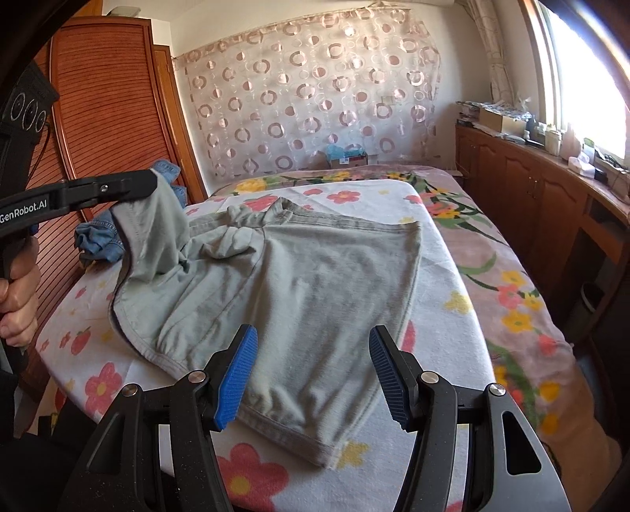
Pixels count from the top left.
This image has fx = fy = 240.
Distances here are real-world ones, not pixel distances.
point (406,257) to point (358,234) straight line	7 cm
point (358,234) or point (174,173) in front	point (358,234)
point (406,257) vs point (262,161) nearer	point (406,257)
